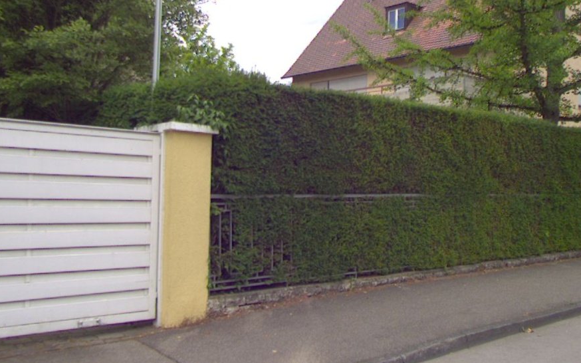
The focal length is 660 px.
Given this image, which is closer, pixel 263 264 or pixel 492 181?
pixel 263 264

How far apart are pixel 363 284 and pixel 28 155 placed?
14.7ft

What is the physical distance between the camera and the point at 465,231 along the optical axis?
1012 centimetres

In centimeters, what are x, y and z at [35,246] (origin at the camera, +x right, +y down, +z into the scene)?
(-226, 55, 577)

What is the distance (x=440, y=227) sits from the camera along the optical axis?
31.7 ft

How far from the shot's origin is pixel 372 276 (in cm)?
863

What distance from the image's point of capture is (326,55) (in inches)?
1194

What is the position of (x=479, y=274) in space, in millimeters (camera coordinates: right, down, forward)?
(2729, 1289, 9660)

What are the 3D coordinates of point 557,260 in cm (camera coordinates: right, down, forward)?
(458, 130, 1154)

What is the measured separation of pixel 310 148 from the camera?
7.76 meters

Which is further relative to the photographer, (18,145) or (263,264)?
(263,264)

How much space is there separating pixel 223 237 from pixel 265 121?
1.34 metres

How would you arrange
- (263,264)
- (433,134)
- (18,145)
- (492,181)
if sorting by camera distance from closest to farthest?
1. (18,145)
2. (263,264)
3. (433,134)
4. (492,181)

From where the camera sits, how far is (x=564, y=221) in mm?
12205

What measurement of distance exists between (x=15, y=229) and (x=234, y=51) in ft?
82.8

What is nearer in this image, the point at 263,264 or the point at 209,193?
the point at 209,193

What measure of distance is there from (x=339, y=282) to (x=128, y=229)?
2882 mm

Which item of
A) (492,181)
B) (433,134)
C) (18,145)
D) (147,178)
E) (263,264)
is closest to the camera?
(18,145)

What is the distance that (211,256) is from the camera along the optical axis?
694cm

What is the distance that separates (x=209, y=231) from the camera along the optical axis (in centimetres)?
685

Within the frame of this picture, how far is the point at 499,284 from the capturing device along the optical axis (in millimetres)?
9016

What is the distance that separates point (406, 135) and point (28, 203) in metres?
5.10

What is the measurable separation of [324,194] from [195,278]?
2.09m
